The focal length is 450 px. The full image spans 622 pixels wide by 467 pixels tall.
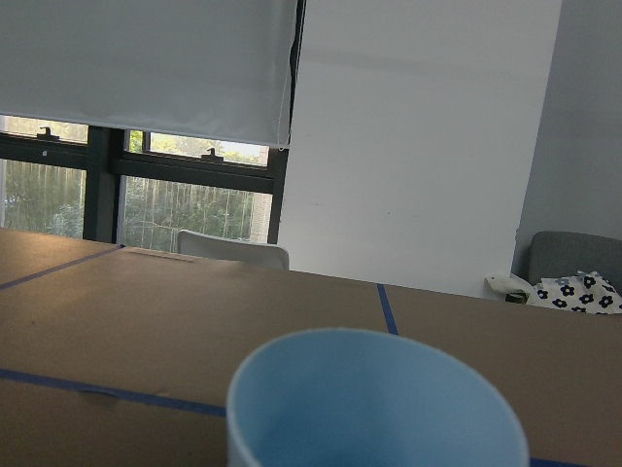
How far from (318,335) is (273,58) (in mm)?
1891

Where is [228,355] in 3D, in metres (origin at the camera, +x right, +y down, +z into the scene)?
(-0.067, 0.101, 0.367)

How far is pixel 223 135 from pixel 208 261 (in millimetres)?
1403

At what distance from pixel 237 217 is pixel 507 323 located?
1.710m

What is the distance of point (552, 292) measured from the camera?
1.807 meters

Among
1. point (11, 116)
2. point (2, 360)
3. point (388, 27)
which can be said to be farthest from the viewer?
point (11, 116)

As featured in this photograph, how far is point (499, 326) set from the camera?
54.1 centimetres

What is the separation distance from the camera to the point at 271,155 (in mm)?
2075

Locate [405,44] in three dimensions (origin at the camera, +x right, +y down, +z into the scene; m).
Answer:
(0.350, -0.695, 1.662)

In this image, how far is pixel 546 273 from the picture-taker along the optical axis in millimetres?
1868

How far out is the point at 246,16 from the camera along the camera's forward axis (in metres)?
1.898

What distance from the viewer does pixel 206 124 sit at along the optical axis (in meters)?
1.963

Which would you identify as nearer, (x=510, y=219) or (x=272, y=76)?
(x=510, y=219)

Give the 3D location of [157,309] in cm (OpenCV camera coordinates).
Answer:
(-15.3, 7.8, 44.7)

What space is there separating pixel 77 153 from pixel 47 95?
281 mm

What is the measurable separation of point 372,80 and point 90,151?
132.2 centimetres

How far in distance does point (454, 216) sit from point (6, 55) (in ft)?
6.743

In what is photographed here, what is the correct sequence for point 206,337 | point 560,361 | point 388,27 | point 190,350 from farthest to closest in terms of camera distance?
point 388,27, point 560,361, point 206,337, point 190,350

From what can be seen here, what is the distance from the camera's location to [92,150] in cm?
206.9

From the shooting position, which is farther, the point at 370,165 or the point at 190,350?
the point at 370,165

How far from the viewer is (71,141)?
7.265 ft

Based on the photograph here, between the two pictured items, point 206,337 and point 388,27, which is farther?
point 388,27

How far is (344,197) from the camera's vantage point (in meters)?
1.742
